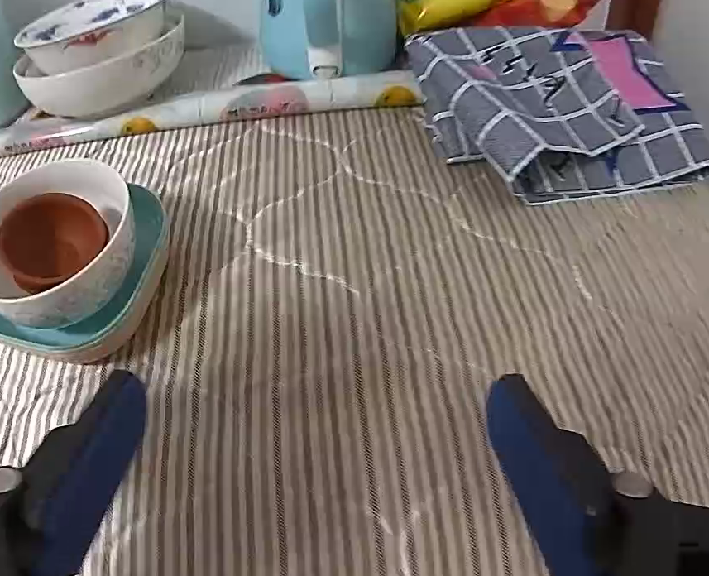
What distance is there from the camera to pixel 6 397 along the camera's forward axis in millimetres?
275

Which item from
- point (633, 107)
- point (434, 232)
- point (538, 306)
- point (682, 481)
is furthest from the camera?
point (633, 107)

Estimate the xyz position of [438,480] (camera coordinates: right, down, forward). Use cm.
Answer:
(4.5, 10.1, 25.3)

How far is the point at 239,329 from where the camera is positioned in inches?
12.31

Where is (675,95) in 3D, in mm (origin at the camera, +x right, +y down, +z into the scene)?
(319, -178, 402)

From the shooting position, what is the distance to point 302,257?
1.135 ft

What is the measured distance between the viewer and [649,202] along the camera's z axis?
38.3 centimetres

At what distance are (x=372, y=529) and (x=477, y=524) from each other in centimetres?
5.4

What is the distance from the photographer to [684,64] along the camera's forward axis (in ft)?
1.70

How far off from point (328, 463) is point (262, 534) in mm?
52

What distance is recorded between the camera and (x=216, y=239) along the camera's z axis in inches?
14.12

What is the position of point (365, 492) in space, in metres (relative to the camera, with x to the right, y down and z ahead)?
(0.007, 0.106, 0.249)

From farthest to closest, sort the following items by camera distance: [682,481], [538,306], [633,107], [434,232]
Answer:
1. [633,107]
2. [434,232]
3. [538,306]
4. [682,481]

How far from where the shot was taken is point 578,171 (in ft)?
1.28

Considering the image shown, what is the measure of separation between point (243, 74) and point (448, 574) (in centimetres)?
50.0

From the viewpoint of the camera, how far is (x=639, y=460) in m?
0.25

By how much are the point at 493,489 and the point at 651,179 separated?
30.4 cm

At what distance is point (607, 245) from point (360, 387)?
0.714ft

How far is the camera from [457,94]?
37.6cm

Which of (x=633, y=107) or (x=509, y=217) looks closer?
(x=509, y=217)

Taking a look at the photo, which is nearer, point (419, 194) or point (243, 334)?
point (243, 334)

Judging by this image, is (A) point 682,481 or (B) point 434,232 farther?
(B) point 434,232

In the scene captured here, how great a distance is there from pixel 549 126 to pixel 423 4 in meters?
0.21
